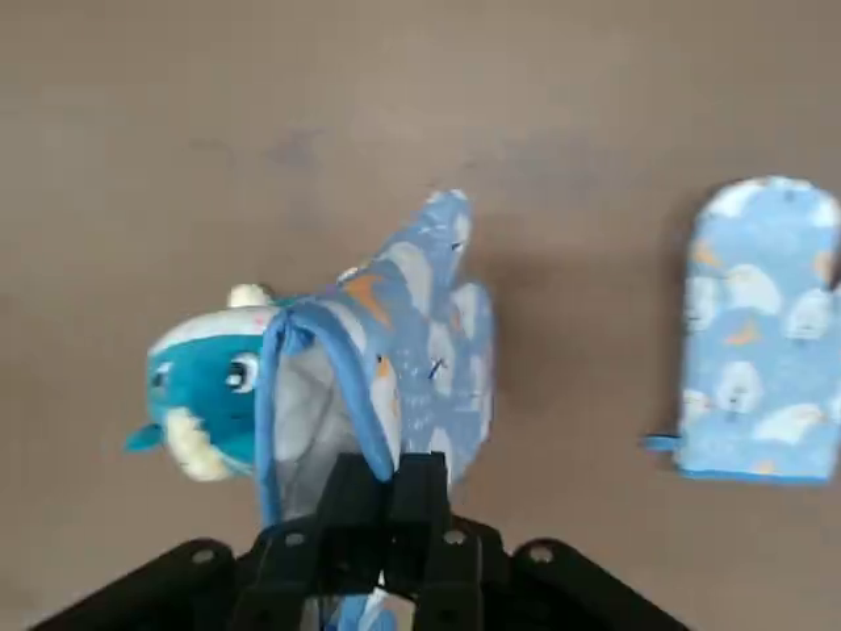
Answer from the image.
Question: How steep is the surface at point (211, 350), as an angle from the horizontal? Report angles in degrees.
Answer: 45

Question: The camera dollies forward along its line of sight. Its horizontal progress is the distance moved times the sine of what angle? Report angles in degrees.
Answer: 16

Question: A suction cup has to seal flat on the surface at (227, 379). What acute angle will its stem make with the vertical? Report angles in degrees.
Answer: 29

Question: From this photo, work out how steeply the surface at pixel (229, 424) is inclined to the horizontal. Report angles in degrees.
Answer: 21

